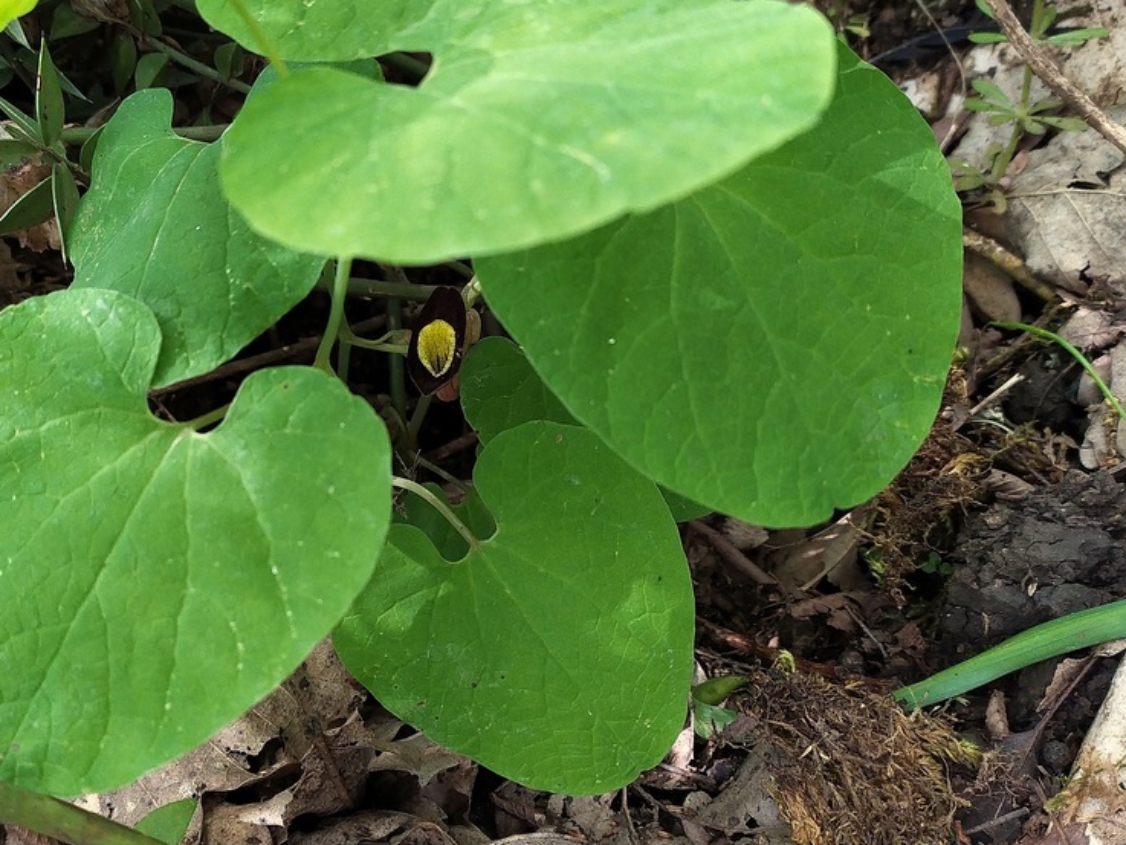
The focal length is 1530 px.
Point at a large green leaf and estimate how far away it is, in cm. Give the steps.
Pixel: (532, 109)
Edges: (225, 187), (830, 32)
Apparent span = √((830 − 225)² + (187 − 32)²) = 625 px
Actual span ≈ 8.7 cm
Distance from the camera = focal length × actual span ÷ apparent span = 1530 × 8.7 ÷ 625 = 21.3 cm
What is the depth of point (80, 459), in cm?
26.9
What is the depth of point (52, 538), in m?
0.262
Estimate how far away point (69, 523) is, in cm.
26.3
